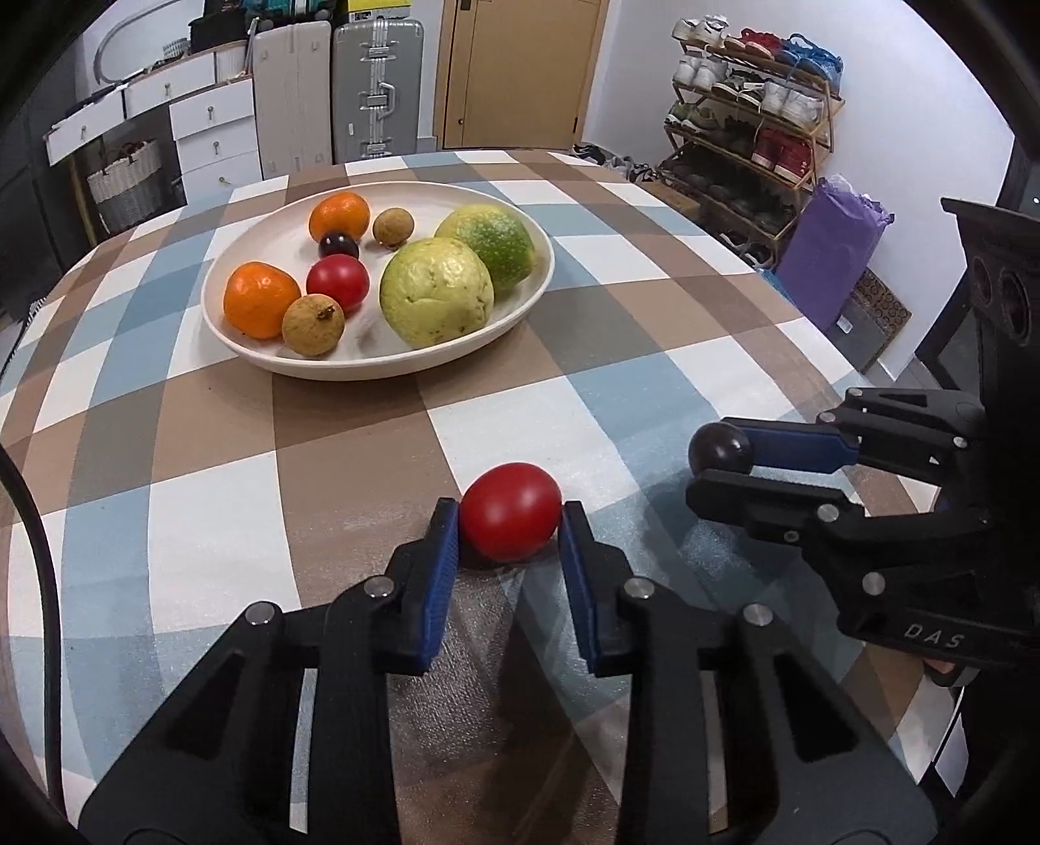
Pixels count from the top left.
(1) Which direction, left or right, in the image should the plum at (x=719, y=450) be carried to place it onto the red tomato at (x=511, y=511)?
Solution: left
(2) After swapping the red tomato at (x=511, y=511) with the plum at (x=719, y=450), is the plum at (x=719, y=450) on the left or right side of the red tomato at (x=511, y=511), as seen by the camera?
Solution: left
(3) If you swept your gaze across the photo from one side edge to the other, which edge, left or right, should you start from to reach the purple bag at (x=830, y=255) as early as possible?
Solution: right
